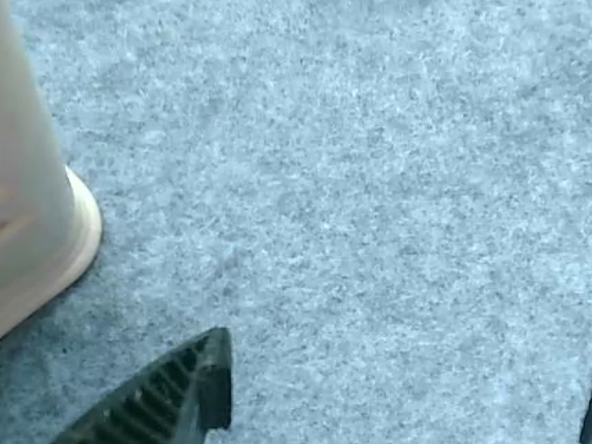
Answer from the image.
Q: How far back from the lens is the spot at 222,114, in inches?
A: 7.0 in.
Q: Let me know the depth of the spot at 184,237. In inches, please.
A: 6.5 in.
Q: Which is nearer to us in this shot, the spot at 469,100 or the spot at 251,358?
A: The spot at 251,358.
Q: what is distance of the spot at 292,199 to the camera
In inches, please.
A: 6.8 in.
